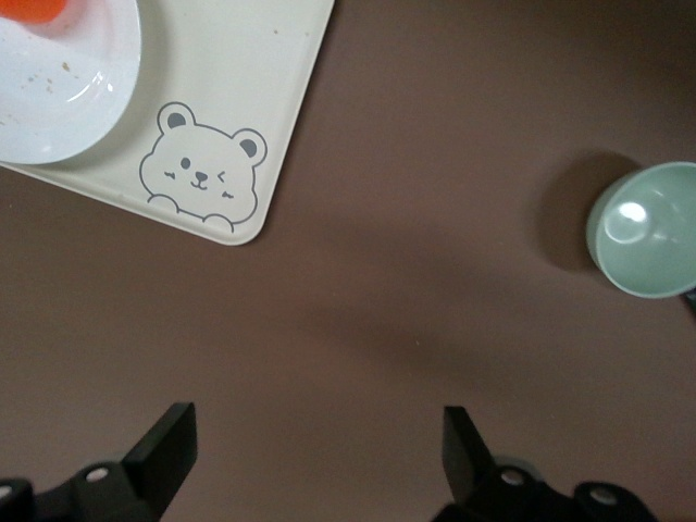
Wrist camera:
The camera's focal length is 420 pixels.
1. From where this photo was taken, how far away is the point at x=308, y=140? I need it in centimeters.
It's roughly 39.3 cm from the lens.
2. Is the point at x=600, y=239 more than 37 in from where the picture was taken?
no
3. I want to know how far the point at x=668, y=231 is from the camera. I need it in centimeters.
Approximately 39.7 cm.
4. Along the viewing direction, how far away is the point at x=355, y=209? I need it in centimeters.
It's about 41.0 cm away.
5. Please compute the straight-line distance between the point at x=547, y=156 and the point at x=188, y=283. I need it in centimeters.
37.5 cm or so.
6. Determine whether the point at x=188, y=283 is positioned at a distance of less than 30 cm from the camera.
no
